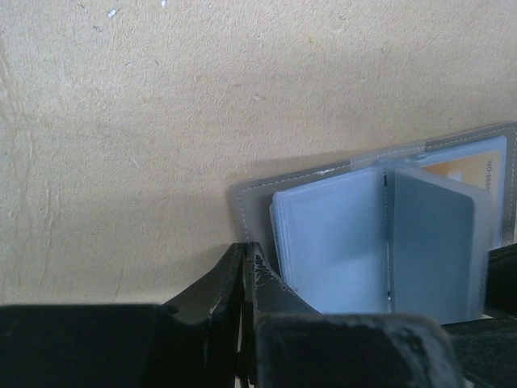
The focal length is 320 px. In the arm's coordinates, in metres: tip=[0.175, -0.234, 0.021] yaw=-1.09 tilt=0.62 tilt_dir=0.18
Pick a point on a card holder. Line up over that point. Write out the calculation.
Card holder: pixel (383, 238)
Spot straight below the gripper: (241, 242)
Error right in the picture: about 0.071 m
Error up in the picture: about 0.000 m
Picture right, in the arm's axes = (cos(yaw), sin(yaw)) = (cos(-1.09), sin(-1.09)) = (0.462, -0.887)
Picture up, in the arm's axes = (-sin(yaw), cos(yaw)) = (0.887, 0.462)
Move = error right * picture right + error up * picture up = 0.071 * (0.462, -0.887) + 0.000 * (0.887, 0.462) = (0.033, -0.063) m
New position = tip + move = (0.175, -0.234) + (0.033, -0.063) = (0.208, -0.297) m
Length of the move = sqrt(0.033^2 + (-0.063)^2) = 0.071 m
Lined up before the move (within 0.02 m)? 0.071 >= 0.02, so no
